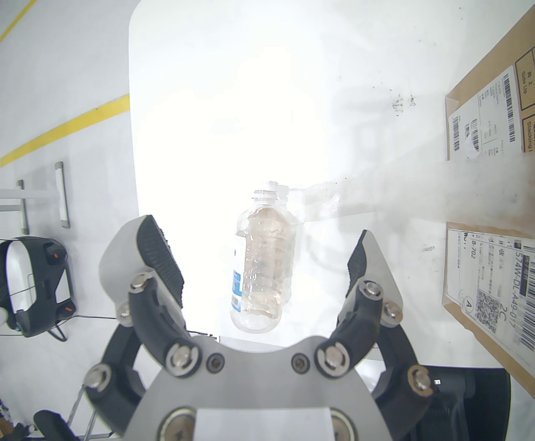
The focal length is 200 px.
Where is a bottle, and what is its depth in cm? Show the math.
Location: (262, 229)
Edge pixels: (253, 333), (266, 182)
Apparent size = √((266 − 253)² + (333 − 182)²) = 152 px
Physical size ≈ 19.5 cm
Distance from the camera = focal length × physical size ÷ apparent size = 200 × 19.5 ÷ 152 = 25.7 cm
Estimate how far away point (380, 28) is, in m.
0.213
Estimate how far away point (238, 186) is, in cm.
28.7
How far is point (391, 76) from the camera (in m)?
0.216
